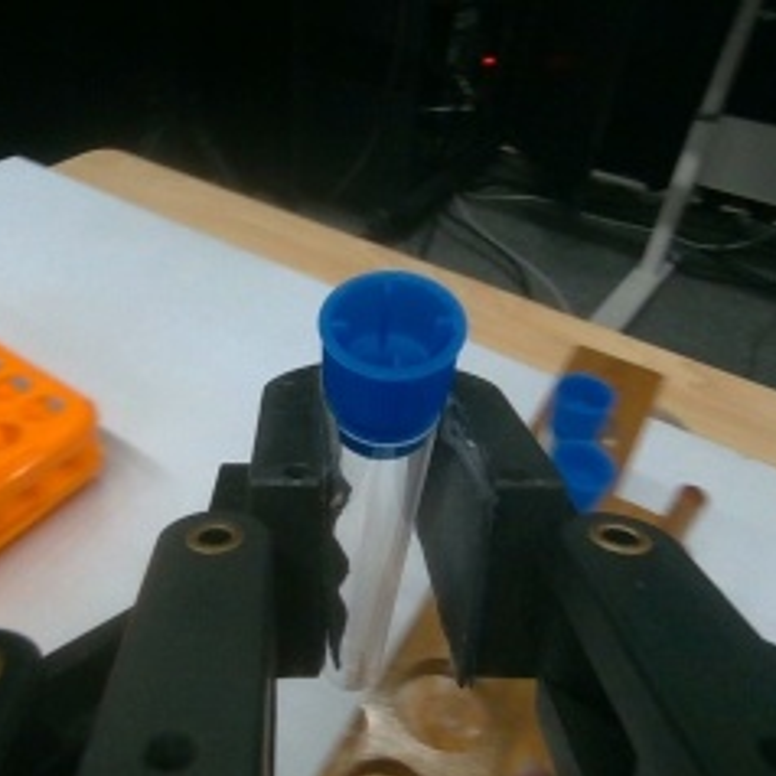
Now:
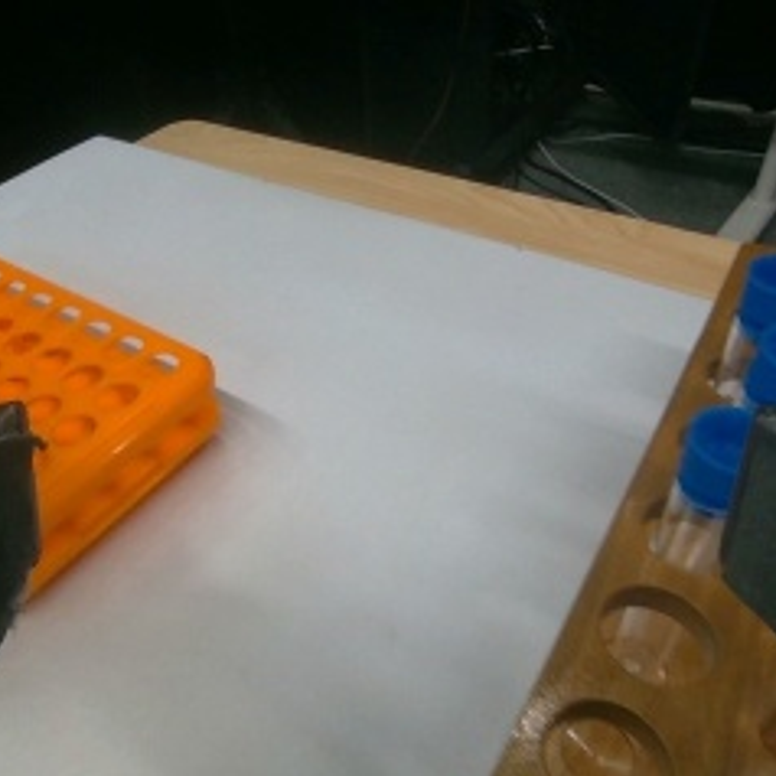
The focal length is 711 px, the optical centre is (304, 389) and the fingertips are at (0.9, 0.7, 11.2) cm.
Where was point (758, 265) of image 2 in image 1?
[563, 384]
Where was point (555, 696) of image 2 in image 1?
[345, 756]
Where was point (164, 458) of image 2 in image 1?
[43, 497]
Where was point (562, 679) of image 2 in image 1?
[353, 742]
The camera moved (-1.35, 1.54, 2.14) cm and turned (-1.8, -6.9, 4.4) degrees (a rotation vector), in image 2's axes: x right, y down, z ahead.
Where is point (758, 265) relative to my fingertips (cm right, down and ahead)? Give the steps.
In image 1: (563, 384)
Lens distortion: small
Without the rotation = (563, 384) rotated by (1.8, 6.9, -4.4) degrees = (663, 336)
Disparity in x = 663 − 758 = -95 px
Pixels from centre = 663 − 304 = 359 px
Depth = (focal length × move right − pixels from centre × move ahead) ÷ disparity = (711 × (-1.35) − 359 × 2.14) ÷ (-95) = (-959.85 − 768.26) ÷ (-95) = -1728.11 ÷ (-95) = 18.2 cm
Right of the camera = (x − centre x) × depth ÷ focal length = (758 − 304) × 18.2 ÷ 711 = 11.6 cm
Down from the camera = (y − centre y) × depth ÷ focal length = (265 − 389) × 18.2 ÷ 711 = -3.2 cm
From the fingertips = (right, down, depth) − fingertips = (11.6, -3.2, 18.2) − (0.9, 0.7, 11.2) = (10.7, -3.9, 7.0) cm
Is that point where the fingertips would close? no
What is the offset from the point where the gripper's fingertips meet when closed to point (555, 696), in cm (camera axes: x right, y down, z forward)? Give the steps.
In image 1: (345, 756)
Lens distortion: small
Without the rotation = (345, 756) rotated by (1.8, 6.9, -4.4) degrees = (458, 726)
Disparity in x = 458 − 555 = -97 px
Pixels from centre = 458 − 304 = 154 px
Depth = (focal length × move right − pixels from centre × move ahead) ÷ disparity = (711 × (-1.35) − 154 × 2.14) ÷ (-97) = (-959.85 − 329.56) ÷ (-97) = -1289.41 ÷ (-97) = 13.3 cm
Right of the camera = (x − centre x) × depth ÷ focal length = (555 − 304) × 13.3 ÷ 711 = 4.7 cm
Down from the camera = (y − centre y) × depth ÷ focal length = (696 − 389) × 13.3 ÷ 711 = 5.7 cm
From the fingertips = (right, down, depth) − fingertips = (4.7, 5.7, 13.3) − (0.9, 0.7, 11.2) = (3.8, 5.0, 2.1) cm
Is that point where the fingertips would close? no
